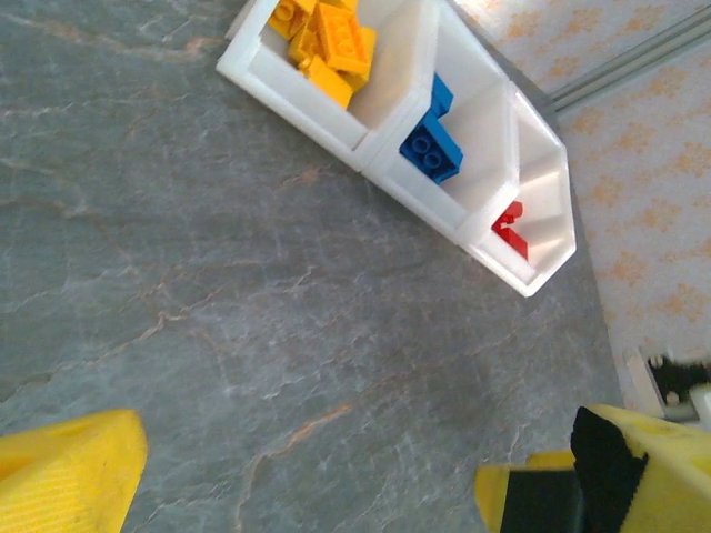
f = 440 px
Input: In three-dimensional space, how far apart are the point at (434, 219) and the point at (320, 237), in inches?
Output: 4.1 in
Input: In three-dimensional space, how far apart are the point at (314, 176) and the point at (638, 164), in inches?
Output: 25.3 in
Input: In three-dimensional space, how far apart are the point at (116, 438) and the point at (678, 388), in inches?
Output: 9.7 in
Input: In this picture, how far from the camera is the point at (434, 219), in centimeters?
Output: 36.4 cm
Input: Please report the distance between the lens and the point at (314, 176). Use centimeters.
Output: 32.9 cm
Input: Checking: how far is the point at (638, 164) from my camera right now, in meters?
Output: 0.715 m
